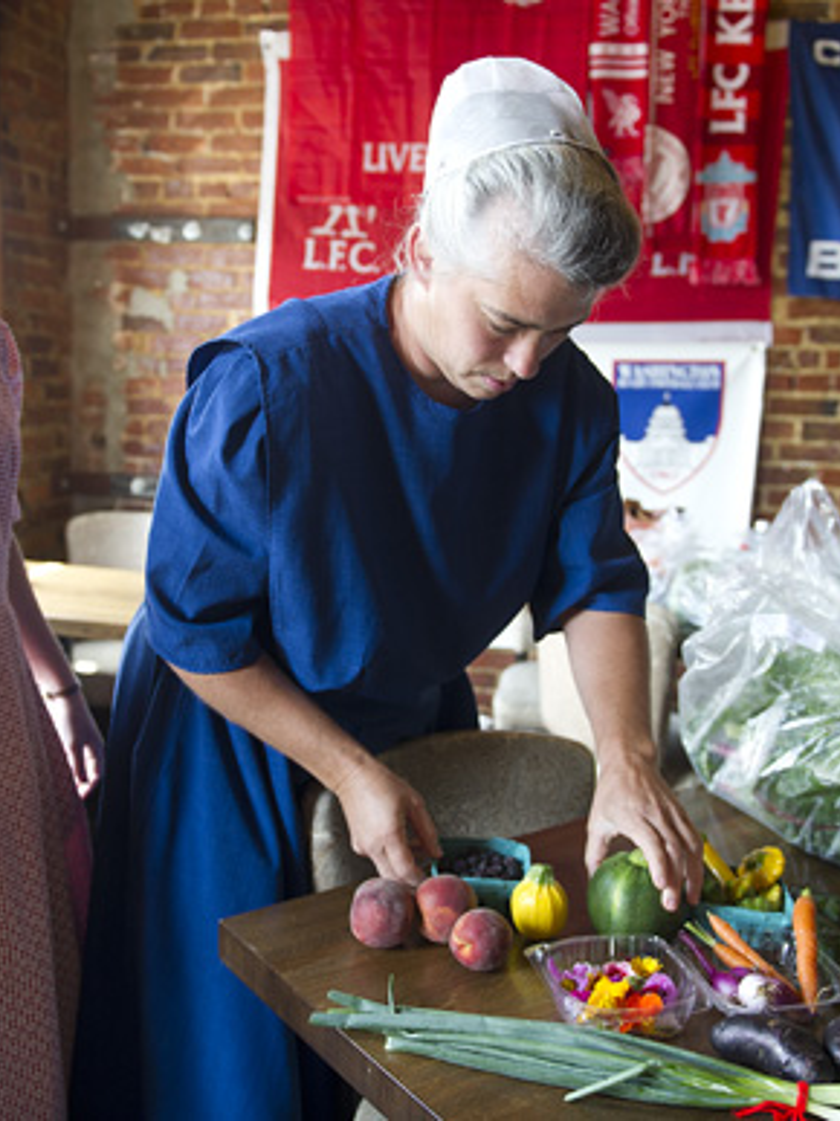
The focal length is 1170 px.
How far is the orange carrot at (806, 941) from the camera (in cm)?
111.8
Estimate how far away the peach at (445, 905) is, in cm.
117.8
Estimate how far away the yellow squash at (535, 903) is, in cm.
119.2
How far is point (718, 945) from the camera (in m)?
1.138
